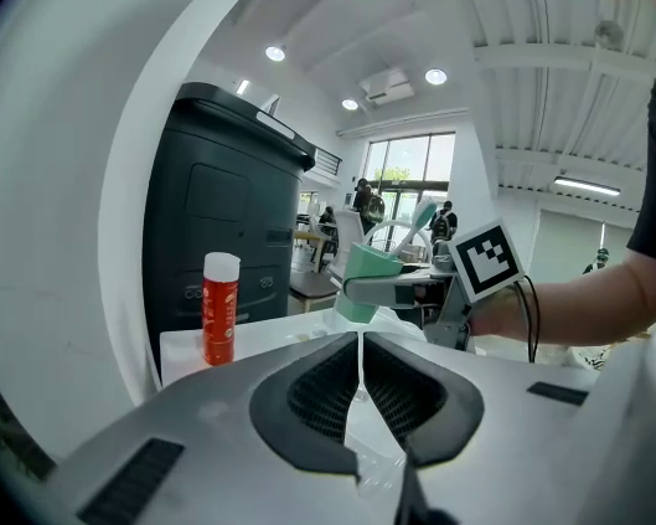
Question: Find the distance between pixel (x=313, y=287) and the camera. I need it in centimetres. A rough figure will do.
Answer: Around 107 cm.

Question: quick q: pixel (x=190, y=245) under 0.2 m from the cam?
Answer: nope

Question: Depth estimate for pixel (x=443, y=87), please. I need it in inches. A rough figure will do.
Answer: It's roughly 120 in from the lens.

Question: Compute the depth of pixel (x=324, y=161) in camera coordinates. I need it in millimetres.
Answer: Depth: 6090 mm.

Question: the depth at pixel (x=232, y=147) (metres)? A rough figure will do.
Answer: Maybe 0.40 m.

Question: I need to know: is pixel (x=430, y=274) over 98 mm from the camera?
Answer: yep

